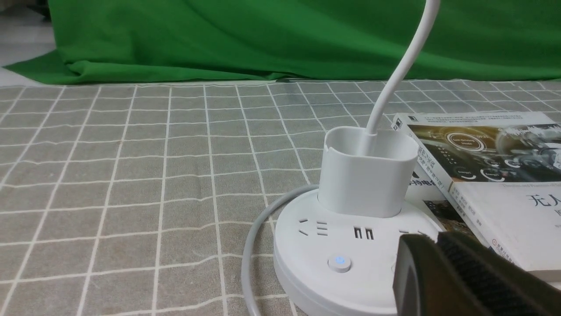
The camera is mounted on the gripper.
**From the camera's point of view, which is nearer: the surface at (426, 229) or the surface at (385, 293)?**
the surface at (385, 293)

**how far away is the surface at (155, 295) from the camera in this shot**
around 28.1 centimeters

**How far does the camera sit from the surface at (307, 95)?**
around 58.2 centimeters

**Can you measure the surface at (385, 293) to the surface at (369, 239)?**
around 4.6 centimeters

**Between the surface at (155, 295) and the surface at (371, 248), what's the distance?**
around 15.9 centimeters

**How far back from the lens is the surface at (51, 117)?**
around 48.0 centimeters

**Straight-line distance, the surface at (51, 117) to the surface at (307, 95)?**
around 33.6 centimeters

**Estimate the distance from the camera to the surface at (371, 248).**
around 29.2 centimeters

